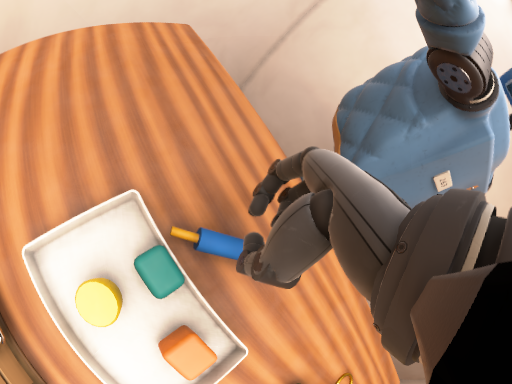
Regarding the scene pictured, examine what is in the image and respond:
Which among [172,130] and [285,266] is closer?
[285,266]

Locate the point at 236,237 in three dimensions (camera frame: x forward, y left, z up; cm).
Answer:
(22.7, 2.3, -5.3)

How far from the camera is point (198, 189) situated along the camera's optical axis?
239 mm

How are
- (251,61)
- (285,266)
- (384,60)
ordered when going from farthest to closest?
(251,61)
(384,60)
(285,266)

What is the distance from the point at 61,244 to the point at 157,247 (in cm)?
10.7

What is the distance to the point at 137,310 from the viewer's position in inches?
5.73

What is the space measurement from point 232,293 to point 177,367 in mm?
112

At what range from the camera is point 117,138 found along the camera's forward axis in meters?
0.20

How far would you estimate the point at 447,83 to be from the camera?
0.17 meters

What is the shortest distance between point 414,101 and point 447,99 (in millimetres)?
69

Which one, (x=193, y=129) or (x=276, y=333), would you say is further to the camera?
(x=193, y=129)

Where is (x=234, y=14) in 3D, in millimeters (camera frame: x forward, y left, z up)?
(766, 116, 957)

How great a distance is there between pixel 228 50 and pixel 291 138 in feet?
2.66

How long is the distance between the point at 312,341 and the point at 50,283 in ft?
1.16

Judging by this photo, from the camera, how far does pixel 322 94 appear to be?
1.19m

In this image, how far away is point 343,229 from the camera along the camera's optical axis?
67 millimetres

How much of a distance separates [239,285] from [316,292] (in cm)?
14.4

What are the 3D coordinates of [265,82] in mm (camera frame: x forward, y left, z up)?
(1431, -76, 880)

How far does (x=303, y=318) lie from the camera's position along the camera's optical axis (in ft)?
0.83

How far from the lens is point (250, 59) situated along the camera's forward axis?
1267mm

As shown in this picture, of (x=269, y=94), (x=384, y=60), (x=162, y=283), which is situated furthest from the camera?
(x=269, y=94)

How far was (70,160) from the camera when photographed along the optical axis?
152 millimetres
